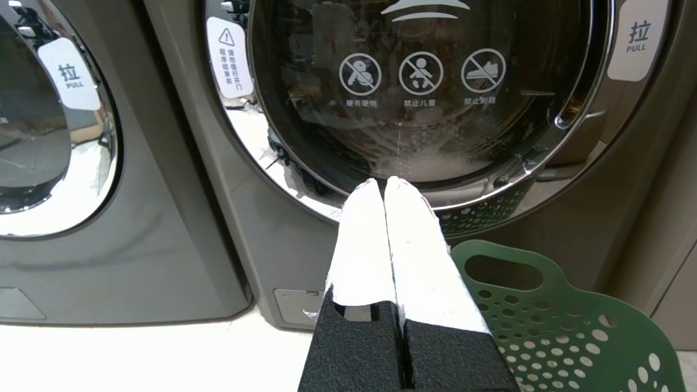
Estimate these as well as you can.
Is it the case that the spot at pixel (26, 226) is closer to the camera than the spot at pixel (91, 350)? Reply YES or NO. YES
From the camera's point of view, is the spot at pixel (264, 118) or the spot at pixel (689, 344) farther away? spot at pixel (689, 344)
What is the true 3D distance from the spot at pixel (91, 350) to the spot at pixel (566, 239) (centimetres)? 97.2
